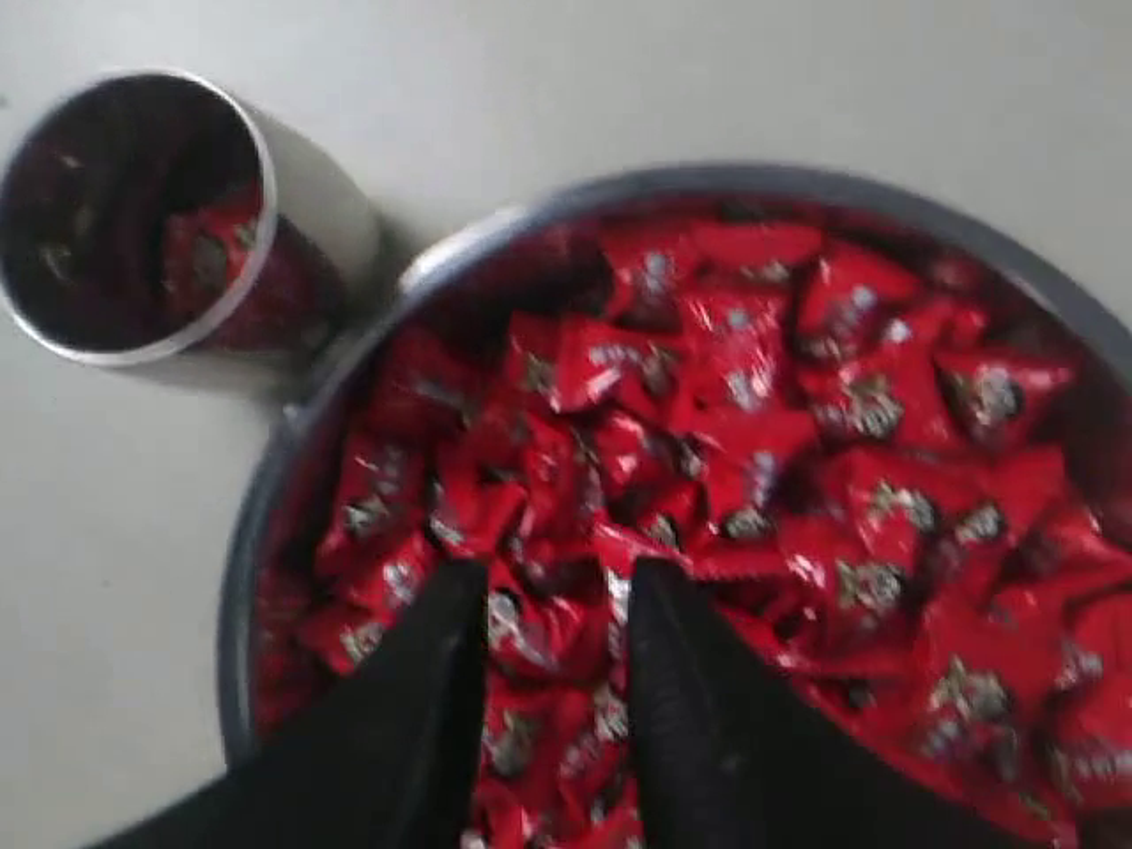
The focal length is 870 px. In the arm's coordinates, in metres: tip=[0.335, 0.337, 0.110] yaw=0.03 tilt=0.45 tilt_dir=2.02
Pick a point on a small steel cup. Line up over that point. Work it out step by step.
Small steel cup: at (144, 149)
Going straight down, the gripper lands at: (629, 537)
Gap right in the picture ≈ -0.114 m
Gap up in the picture ≈ 0.090 m
Picture right, in the arm's axes = (cos(yaw), sin(yaw)) = (cos(0.03), sin(0.03)) = (1.000, 0.030)
Picture up, in the arm's axes = (-sin(yaw), cos(yaw)) = (-0.030, 1.000)
Move = gap right · picture right + gap up · picture up = -0.114 · (1.000, 0.030) + 0.090 · (-0.030, 1.000) = (-0.117, 0.087) m
New position = tip + move = (0.335, 0.337) + (-0.117, 0.087) = (0.218, 0.424) m
Distance to move = √((-0.117)² + 0.087²) = 0.146 m
Lined up before moving (within 0.02 m)? 0.146 ≥ 0.02, so no
